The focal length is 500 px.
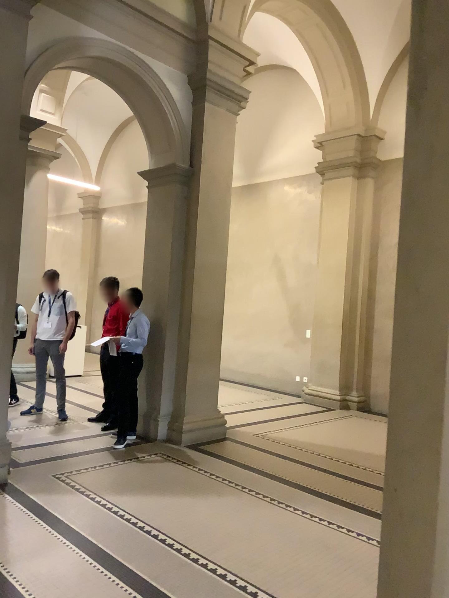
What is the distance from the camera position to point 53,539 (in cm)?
321

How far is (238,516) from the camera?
12.3 ft

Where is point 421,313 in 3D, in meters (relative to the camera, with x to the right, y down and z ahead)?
(0.47, 0.05, 1.18)

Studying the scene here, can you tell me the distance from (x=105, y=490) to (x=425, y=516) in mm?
3408

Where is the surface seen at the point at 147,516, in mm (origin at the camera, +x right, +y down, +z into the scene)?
(-553, 1624, 3629)

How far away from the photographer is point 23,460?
4.57 m

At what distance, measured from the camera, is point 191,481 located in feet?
14.5

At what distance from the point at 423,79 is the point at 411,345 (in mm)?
652

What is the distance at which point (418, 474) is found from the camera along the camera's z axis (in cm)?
116

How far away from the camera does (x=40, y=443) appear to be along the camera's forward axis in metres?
4.99

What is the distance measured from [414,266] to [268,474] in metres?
3.95

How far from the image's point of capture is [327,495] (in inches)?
167

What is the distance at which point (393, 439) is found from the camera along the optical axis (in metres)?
1.23

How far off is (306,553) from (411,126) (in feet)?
9.52

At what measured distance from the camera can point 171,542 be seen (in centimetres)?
327

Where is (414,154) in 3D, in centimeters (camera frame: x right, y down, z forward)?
(47, -34, 123)
